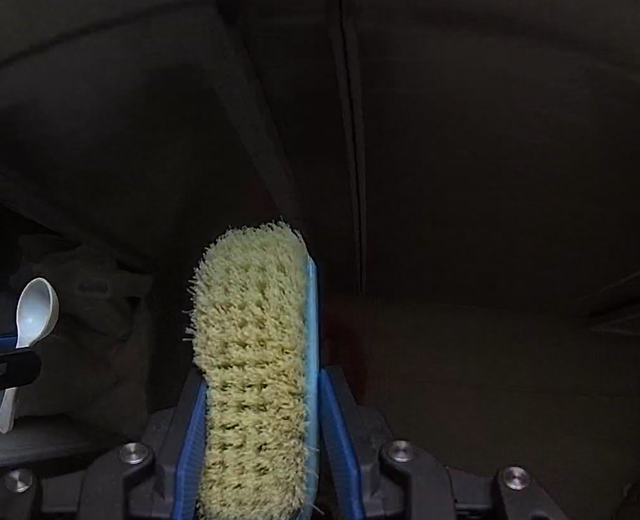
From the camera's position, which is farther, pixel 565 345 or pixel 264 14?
pixel 565 345

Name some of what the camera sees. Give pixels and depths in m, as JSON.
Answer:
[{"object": "scrubbing brush", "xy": [257, 386], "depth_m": 0.100}]

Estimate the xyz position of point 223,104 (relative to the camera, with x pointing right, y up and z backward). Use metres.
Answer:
(-0.046, 0.078, -0.178)

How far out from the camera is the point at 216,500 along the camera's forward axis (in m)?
0.086

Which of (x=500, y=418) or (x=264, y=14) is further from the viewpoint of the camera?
(x=500, y=418)

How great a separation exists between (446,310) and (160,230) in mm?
552

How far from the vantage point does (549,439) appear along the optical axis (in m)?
0.638

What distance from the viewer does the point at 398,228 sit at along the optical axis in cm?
34.5

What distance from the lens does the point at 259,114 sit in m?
0.187

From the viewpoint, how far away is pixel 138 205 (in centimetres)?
33.6

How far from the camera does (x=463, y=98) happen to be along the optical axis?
0.511 ft

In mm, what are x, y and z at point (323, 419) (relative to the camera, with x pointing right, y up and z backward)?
(2, -42, -98)

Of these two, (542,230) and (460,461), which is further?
(460,461)

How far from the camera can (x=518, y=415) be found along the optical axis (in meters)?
0.658

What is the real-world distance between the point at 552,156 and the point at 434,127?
0.073m

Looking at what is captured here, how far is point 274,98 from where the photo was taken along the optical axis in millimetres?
172

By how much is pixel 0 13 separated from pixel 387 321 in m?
0.727

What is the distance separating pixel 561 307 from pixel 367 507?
2.177ft
